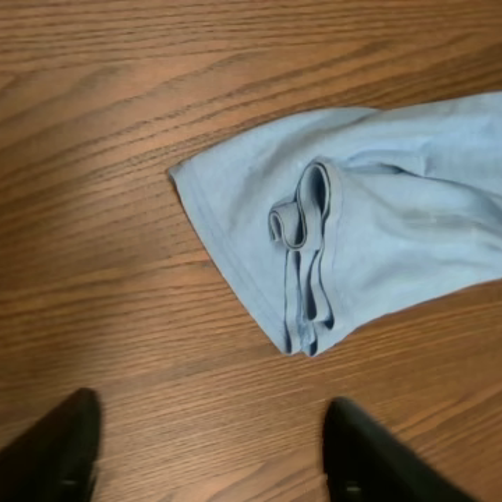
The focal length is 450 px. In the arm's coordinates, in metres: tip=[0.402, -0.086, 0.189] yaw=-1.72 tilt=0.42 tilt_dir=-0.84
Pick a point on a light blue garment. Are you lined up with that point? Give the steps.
Light blue garment: pixel (363, 208)
Where the gripper would land: (127, 265)
Error right in the image ≈ 0.164 m
Error up in the image ≈ 0.036 m
Image right, in the arm's axes = (cos(yaw), sin(yaw)) = (cos(-1.72), sin(-1.72)) = (-0.149, -0.989)
Image up, in the arm's axes = (-sin(yaw), cos(yaw)) = (0.989, -0.149)
Move = error right × image right + error up × image up = 0.164 × (-0.149, -0.989) + 0.036 × (0.989, -0.149) = (0.011, -0.168) m
Goal = tip + move = (0.402, -0.086) + (0.011, -0.168) = (0.413, -0.254) m
Length of the move = √(0.011² + (-0.168)²) = 0.168 m
Lined up (within 0.02 m)? 0.168 ≥ 0.02, so no
